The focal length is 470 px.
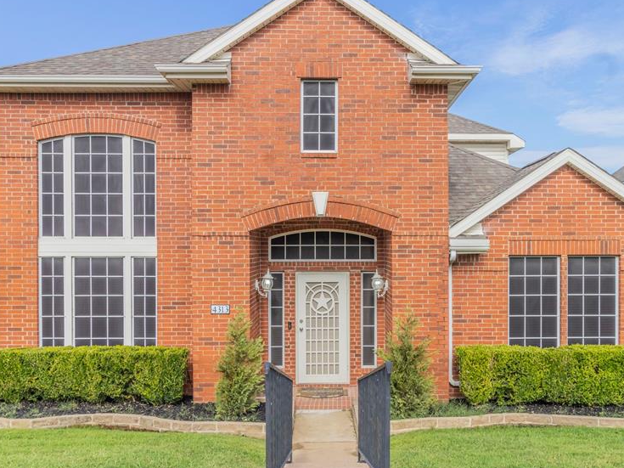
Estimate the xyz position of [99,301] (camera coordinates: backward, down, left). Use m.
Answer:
(-9.44, 1.34, 4.13)

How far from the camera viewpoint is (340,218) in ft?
28.4

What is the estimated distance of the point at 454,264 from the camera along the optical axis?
8628 millimetres

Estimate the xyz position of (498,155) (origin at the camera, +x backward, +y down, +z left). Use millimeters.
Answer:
(-15048, -2566, -6094)

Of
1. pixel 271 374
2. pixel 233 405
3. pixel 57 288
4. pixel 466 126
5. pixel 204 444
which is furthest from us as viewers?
pixel 466 126

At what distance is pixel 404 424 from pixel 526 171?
5265mm

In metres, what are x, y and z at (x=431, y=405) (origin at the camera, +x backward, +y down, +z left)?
(-7.78, 2.93, -2.04)

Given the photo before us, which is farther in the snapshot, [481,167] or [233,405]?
[481,167]

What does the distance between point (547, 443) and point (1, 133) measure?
426 inches

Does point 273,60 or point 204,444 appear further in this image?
point 273,60

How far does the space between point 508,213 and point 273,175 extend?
4430mm

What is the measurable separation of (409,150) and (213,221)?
3781mm

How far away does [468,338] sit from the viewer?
28.1 ft

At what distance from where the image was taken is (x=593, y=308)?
28.2 feet

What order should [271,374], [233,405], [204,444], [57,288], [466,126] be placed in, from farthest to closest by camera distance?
[466,126] > [57,288] > [233,405] > [204,444] > [271,374]

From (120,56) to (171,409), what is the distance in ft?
24.0

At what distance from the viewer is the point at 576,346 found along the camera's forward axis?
7.93 meters

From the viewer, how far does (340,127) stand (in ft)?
28.2

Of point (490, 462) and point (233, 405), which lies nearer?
point (490, 462)

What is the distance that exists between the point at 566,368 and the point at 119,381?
7.85m

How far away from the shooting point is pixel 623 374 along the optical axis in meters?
7.72

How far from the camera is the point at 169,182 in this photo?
9.38 meters

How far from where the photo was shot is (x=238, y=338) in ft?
26.2
